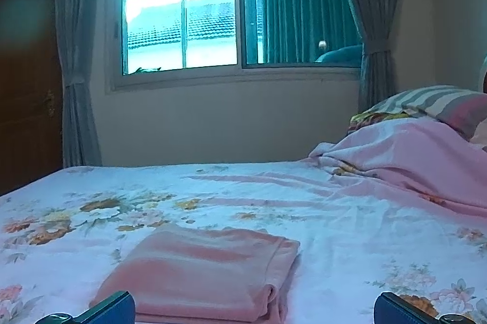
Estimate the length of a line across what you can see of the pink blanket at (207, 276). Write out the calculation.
Real span ~ 24.8 cm
Edges: (114, 270), (287, 282)
Span in the image = sqrt((287 - 114)**2 + (282 - 270)**2) = 173 px
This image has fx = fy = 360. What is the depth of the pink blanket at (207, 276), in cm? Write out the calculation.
Distance = focal length * real span / span in the image = 360 * 24.8 / 173 = 51.6 cm
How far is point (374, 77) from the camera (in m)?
1.91
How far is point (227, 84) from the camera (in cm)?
209.5
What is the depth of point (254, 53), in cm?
218.4
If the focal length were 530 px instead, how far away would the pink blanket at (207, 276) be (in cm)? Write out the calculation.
Distance = focal length * real span / span in the image = 530 * 24.8 / 173 = 76.0 cm
